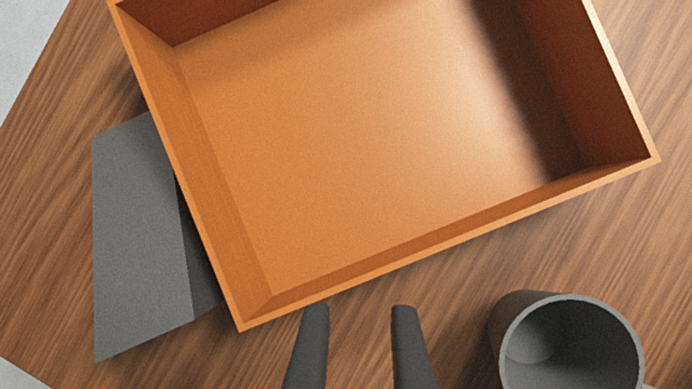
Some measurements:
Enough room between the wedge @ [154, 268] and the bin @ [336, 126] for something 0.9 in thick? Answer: No.
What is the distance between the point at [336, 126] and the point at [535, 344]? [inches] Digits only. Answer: 8.5
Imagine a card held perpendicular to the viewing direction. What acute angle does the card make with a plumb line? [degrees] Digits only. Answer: 86
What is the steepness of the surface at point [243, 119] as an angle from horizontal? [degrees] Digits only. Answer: 0
